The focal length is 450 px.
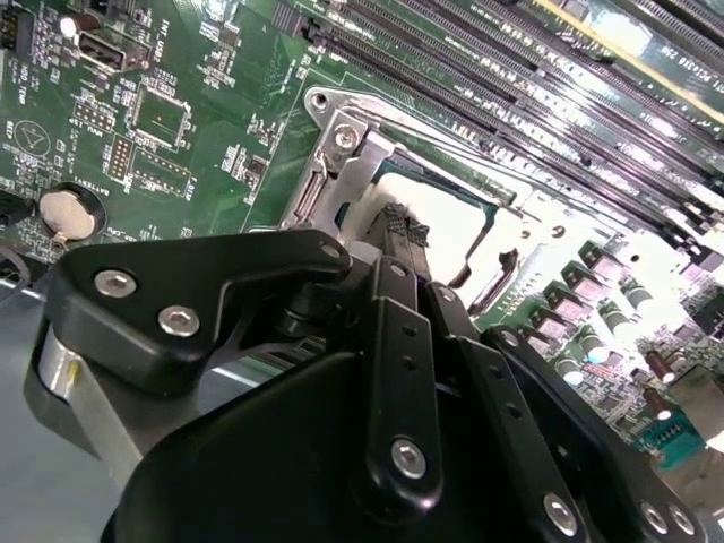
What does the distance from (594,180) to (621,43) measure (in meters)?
0.041

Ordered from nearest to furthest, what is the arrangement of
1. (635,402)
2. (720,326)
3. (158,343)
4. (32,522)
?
(158,343), (32,522), (720,326), (635,402)

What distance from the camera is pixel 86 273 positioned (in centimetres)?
7.1

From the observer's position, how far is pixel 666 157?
14.2 cm

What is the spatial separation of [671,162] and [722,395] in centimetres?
9.8

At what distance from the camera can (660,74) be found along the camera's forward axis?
0.428 ft

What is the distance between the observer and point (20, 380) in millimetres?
153

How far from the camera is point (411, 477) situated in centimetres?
6.0

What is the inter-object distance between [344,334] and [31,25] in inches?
5.37

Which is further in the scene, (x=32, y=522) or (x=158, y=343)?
(x=32, y=522)

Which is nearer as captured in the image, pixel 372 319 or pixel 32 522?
pixel 372 319

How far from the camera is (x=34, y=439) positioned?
0.463ft

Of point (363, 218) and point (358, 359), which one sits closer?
point (358, 359)

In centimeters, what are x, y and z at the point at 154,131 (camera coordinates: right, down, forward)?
(-7.0, -4.7, 15.1)

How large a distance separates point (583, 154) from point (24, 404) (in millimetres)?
201

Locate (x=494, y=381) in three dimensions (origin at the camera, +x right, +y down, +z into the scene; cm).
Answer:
(2.7, 2.2, 8.9)

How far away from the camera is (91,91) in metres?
0.146

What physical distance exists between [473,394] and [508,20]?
0.104 metres

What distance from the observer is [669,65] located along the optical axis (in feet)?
0.424

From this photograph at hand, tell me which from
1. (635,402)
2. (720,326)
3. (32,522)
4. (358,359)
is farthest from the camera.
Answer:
(635,402)

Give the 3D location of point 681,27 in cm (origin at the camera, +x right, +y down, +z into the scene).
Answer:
(8.8, -6.6, 12.2)

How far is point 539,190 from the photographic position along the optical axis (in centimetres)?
15.1

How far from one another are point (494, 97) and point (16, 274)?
19.1 centimetres
